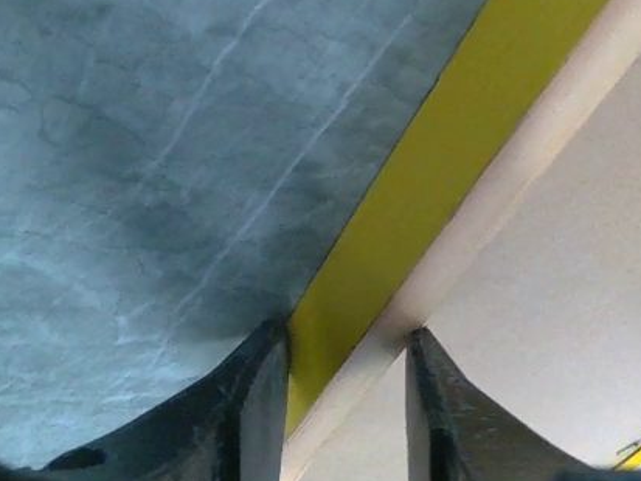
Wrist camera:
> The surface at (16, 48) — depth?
3.3 inches
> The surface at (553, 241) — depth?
6.0 inches
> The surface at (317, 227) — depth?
5.2 inches
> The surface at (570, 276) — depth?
6.6 inches
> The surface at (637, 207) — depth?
6.0 inches
